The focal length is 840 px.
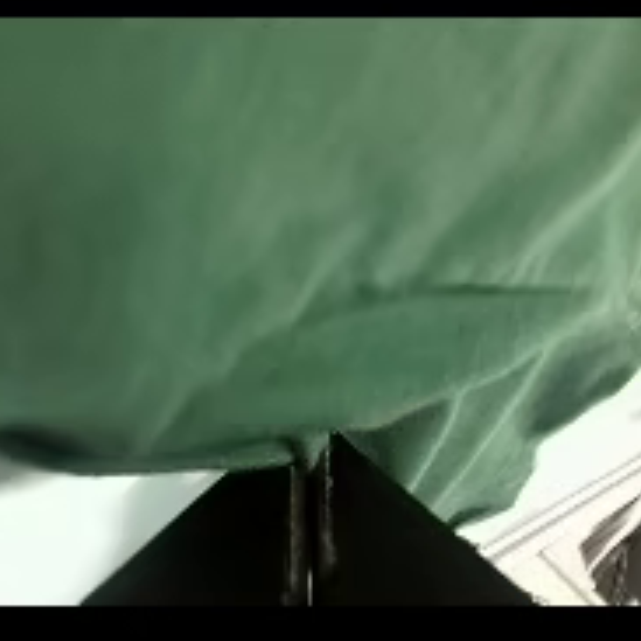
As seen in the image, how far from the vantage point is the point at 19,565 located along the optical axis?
151 mm

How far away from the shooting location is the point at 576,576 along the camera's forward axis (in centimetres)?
44.0

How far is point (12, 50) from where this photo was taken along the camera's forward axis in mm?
87

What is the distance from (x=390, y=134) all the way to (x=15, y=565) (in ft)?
0.328

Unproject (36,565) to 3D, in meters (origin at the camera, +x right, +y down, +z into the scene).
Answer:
(-0.052, 0.045, 0.155)

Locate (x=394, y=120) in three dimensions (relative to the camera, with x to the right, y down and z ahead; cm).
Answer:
(1.2, -3.2, 13.3)

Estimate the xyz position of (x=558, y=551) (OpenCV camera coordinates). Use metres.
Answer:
(0.125, 0.122, 0.443)

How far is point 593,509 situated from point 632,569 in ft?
0.588

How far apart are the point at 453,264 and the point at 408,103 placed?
0.161ft

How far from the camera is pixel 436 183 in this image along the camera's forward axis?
0.503 feet

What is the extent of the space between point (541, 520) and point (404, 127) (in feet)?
1.129

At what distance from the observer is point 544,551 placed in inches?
17.06

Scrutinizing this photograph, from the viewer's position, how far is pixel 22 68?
88mm

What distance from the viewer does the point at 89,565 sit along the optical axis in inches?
6.55

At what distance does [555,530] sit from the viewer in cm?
44.3

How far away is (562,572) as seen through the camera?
432 millimetres
